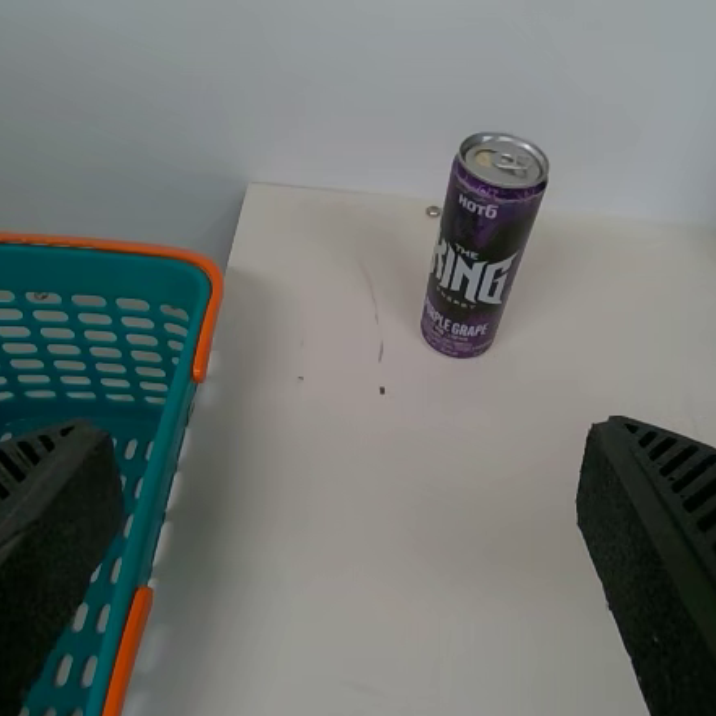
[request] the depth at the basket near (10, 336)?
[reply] The distance between the lens and the basket near (10, 336) is 0.500 metres.
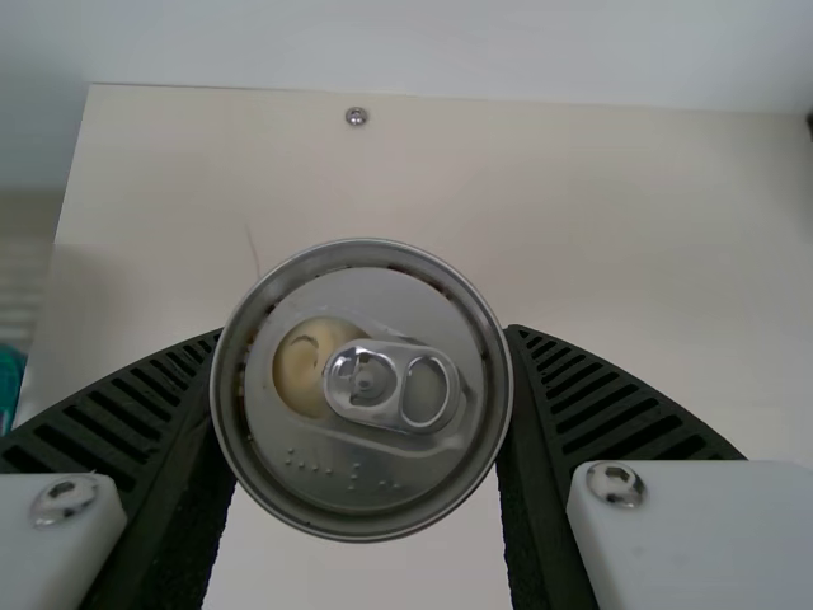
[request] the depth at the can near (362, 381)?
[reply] The distance between the lens and the can near (362, 381) is 0.095 metres.
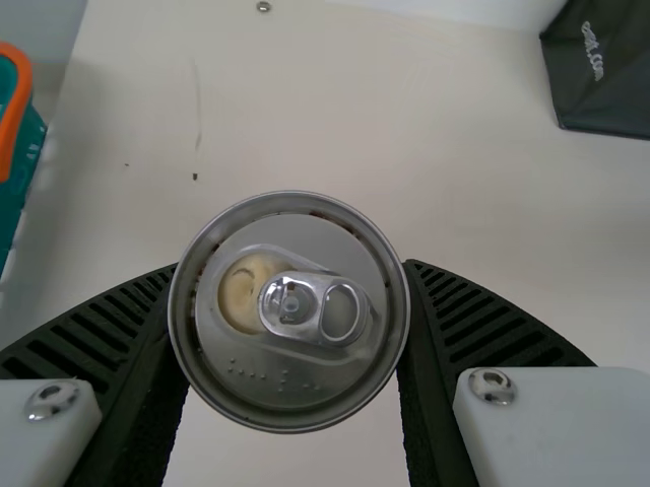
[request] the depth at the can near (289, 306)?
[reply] The distance between the lens and the can near (289, 306) is 0.094 metres.
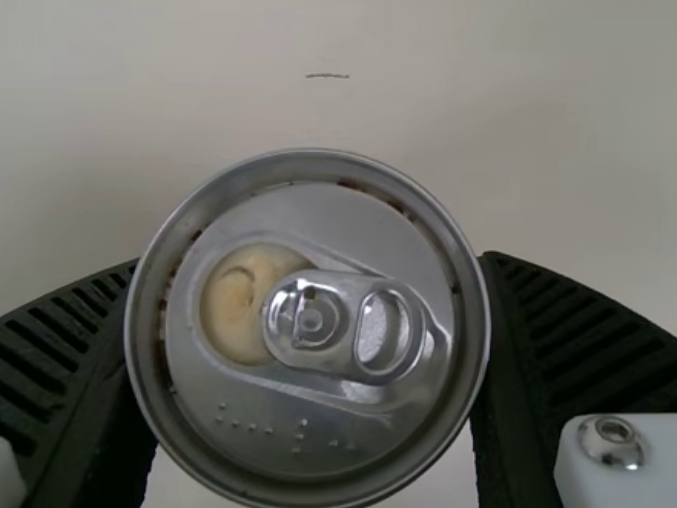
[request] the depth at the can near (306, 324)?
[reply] The distance between the lens and the can near (306, 324) is 0.095 metres.
